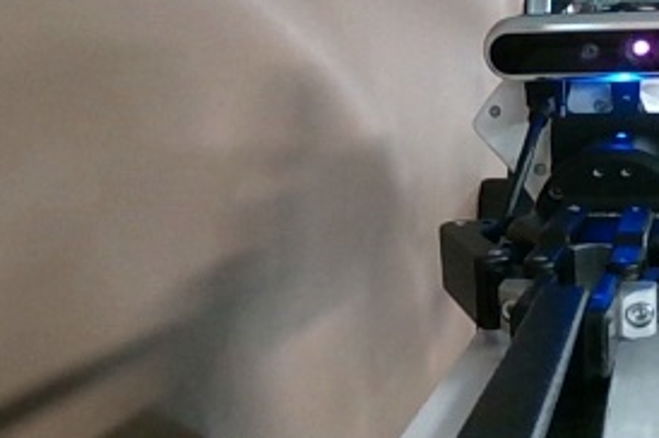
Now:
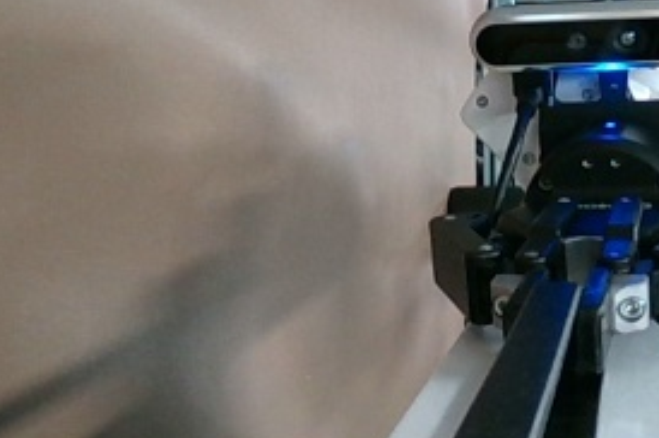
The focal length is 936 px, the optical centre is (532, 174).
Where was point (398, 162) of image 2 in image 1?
[431, 147]
